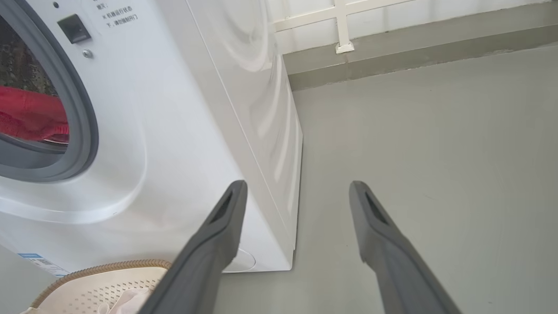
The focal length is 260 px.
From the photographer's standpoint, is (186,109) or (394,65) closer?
(186,109)

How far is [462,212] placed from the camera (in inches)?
18.65

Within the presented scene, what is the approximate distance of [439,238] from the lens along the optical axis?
452 millimetres

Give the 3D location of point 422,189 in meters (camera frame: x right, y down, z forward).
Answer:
(0.306, 0.069, 0.537)

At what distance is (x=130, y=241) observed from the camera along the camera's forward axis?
45.3 cm

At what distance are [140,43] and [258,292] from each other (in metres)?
0.442

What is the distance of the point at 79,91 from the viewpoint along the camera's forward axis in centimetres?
27.6

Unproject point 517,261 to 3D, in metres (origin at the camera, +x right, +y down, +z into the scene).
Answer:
(0.379, 0.167, 0.388)

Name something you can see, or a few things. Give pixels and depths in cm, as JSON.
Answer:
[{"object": "low ledge", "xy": [427, 41], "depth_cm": 88.9}, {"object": "basket", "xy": [75, 294], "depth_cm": 47.2}]

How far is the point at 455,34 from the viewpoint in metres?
0.867

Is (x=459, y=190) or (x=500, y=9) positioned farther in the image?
(x=500, y=9)

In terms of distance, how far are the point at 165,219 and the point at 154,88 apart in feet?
0.744

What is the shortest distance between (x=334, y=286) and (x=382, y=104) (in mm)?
579

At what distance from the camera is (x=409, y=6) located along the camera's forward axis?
0.967 meters

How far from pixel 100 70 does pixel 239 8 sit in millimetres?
207

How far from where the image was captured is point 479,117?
63.7 cm

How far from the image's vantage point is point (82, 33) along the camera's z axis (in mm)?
229

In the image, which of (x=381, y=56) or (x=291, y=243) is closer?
(x=291, y=243)
